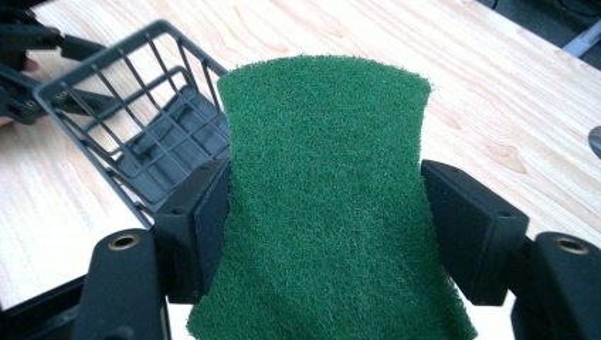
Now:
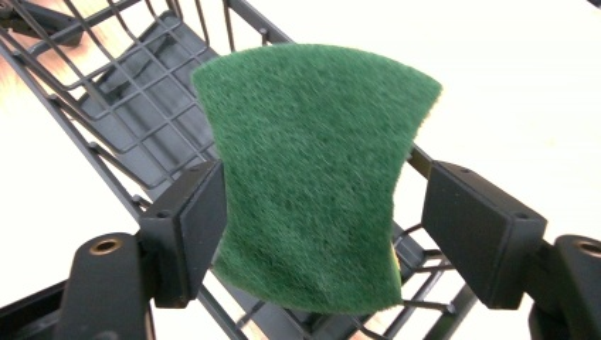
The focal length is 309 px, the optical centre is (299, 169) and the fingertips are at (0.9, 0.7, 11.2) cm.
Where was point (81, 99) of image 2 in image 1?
[118, 160]
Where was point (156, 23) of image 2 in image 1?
[177, 95]
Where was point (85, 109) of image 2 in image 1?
[123, 169]
